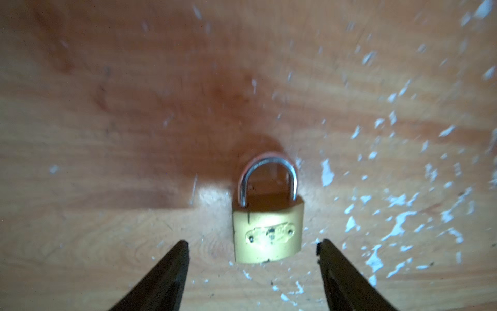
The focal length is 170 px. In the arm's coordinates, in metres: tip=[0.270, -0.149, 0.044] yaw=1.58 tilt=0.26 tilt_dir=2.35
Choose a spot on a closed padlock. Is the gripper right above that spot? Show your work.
Closed padlock: pixel (267, 236)
Spot straight below the gripper: (245, 227)
Offset right in the image ≈ 0.015 m
Offset up in the image ≈ -0.008 m
Image right, in the arm's axes = (cos(yaw), sin(yaw)) = (cos(1.58), sin(1.58)) = (-0.009, 1.000)
Image up, in the arm's axes = (-sin(yaw), cos(yaw)) = (-1.000, -0.009)
Move = offset right * image right + offset up * image up = 0.015 * (-0.009, 1.000) + (-0.008) * (-1.000, -0.009) = (0.008, 0.015) m
Goal = tip + move = (0.270, -0.149) + (0.008, 0.015) = (0.278, -0.134) m
Length of the move = sqrt(0.008^2 + 0.015^2) = 0.017 m
Lined up (within 0.02 m)? 0.017 < 0.02, so yes
